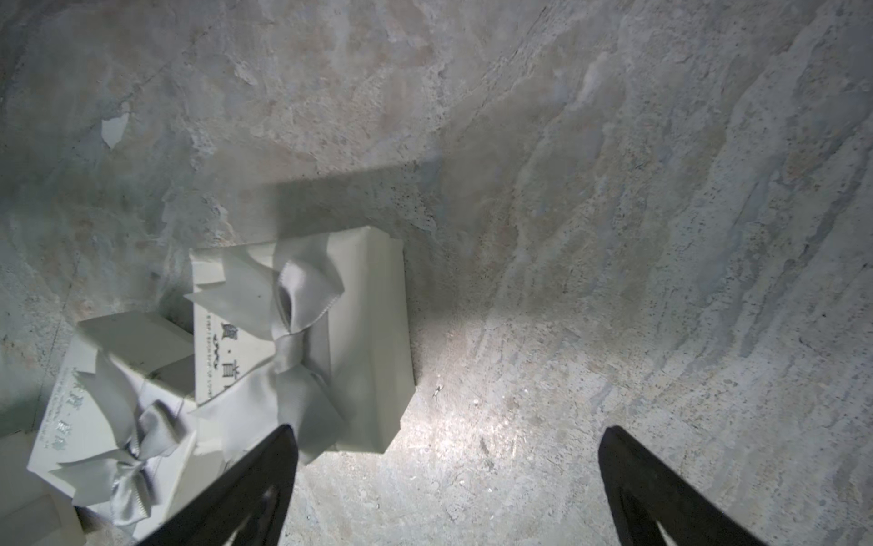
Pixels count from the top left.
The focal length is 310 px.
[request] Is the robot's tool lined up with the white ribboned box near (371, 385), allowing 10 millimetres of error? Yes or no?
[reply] no
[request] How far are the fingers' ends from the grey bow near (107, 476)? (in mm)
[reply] 160 millimetres
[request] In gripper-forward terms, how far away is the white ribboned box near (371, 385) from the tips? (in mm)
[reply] 19 millimetres
